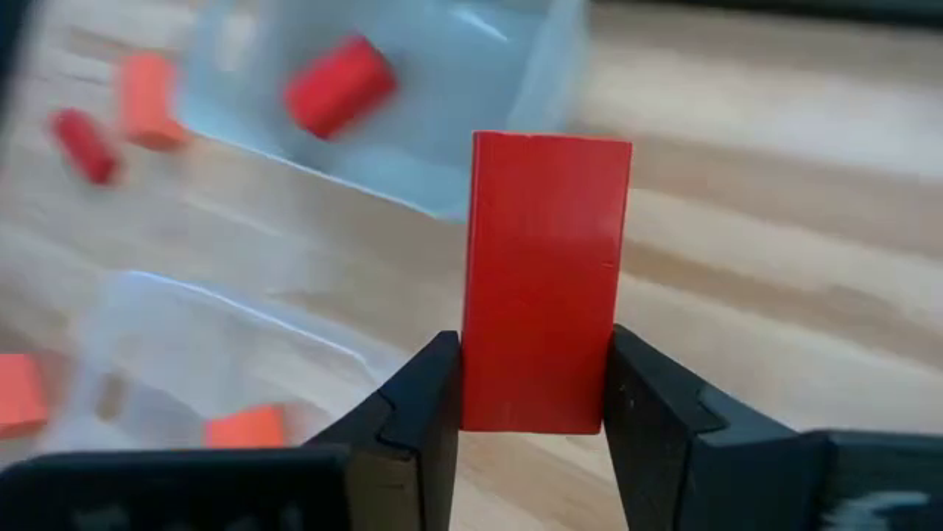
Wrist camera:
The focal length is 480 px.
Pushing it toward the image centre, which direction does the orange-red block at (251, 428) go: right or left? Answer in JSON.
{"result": "right"}
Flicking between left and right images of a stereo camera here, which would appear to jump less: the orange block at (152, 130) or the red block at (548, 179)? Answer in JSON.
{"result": "the orange block"}
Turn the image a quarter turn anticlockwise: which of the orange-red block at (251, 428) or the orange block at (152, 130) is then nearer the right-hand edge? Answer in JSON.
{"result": "the orange-red block"}
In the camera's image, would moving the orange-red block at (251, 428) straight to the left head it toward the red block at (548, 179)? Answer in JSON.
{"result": "no"}
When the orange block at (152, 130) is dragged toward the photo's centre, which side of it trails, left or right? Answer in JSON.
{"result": "left"}
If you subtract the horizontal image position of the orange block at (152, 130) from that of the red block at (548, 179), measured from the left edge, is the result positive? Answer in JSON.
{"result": "yes"}
